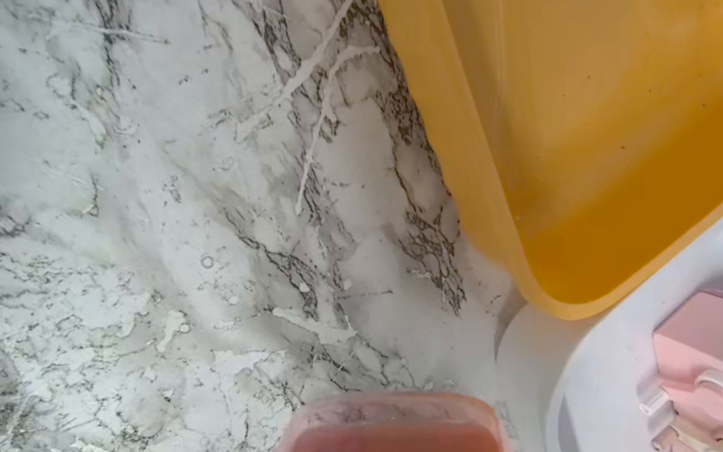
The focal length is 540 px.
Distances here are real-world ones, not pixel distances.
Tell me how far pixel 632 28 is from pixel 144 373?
0.307 meters

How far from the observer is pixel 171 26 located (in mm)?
224

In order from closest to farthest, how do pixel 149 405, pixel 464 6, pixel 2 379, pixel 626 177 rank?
1. pixel 2 379
2. pixel 149 405
3. pixel 464 6
4. pixel 626 177

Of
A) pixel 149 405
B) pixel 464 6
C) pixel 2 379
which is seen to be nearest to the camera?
pixel 2 379

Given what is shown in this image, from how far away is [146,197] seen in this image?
0.754ft

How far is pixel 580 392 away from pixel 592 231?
0.128m

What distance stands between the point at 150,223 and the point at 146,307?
0.114 feet

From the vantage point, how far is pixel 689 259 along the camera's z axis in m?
0.379

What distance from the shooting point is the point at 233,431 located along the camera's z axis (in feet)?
0.866

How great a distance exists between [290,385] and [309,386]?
1.1 centimetres

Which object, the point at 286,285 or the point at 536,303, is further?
the point at 286,285

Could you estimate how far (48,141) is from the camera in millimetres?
213

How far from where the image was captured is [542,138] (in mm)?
307

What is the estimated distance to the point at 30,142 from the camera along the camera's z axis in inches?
8.29

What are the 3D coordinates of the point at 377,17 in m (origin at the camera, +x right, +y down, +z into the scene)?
(0.008, -0.083, 0.257)

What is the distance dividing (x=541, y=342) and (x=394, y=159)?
12.0cm

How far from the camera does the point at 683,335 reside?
0.365 metres

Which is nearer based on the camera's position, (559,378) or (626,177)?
(559,378)

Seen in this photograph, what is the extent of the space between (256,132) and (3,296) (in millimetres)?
118

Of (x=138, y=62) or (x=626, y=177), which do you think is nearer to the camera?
(x=138, y=62)

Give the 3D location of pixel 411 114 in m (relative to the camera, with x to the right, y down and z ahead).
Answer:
(0.025, -0.048, 0.273)

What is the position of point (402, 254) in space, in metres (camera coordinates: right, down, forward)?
(0.022, 0.016, 0.286)

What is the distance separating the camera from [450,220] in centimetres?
29.3
